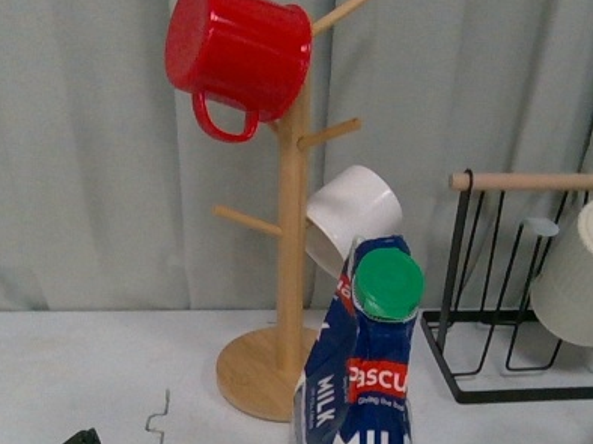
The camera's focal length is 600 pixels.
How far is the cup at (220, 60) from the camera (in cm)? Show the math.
Actual span: about 8.9 cm
Edge pixels: (166, 43), (302, 86)
Span in the image = sqrt((302 - 166)^2 + (86 - 43)^2) = 143 px
Distance from the camera = focal length * actual span / span in the image = 600 * 8.9 / 143 = 37.3 cm
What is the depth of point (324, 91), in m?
0.486
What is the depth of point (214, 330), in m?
0.598
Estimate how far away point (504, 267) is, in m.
0.588
